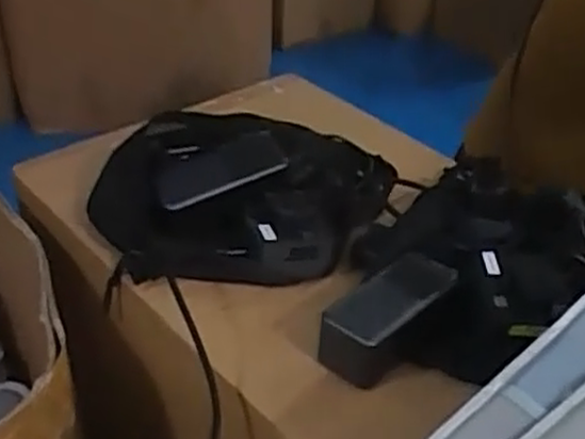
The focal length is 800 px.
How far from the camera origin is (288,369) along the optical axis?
64.1 cm

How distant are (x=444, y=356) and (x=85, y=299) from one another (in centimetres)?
35.6

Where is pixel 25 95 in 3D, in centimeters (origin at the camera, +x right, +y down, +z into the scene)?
(-78.8, -36.6, 235.1)

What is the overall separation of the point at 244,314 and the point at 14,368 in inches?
16.40

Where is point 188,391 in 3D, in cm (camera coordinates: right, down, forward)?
(-9.3, 15.3, 71.3)

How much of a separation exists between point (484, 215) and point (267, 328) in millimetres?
240

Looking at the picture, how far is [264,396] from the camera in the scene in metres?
0.620

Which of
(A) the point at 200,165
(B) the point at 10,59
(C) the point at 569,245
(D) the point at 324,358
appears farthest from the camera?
(B) the point at 10,59

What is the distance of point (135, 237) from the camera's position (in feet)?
2.443

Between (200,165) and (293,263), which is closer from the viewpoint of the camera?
(293,263)

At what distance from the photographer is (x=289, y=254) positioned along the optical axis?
0.731 metres

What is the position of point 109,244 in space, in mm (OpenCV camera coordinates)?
(-175, 24, 762)

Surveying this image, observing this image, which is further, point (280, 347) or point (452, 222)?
point (452, 222)

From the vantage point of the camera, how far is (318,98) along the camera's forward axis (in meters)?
1.022

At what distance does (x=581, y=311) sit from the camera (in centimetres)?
50.2

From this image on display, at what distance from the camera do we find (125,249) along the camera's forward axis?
0.740 m

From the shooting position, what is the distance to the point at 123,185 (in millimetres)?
796

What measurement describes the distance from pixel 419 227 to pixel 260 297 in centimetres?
17.9

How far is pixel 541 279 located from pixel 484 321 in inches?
3.33

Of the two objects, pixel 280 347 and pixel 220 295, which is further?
pixel 220 295

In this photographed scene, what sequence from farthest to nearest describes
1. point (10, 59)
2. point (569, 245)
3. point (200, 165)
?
point (10, 59)
point (200, 165)
point (569, 245)

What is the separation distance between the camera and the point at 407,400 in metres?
0.626
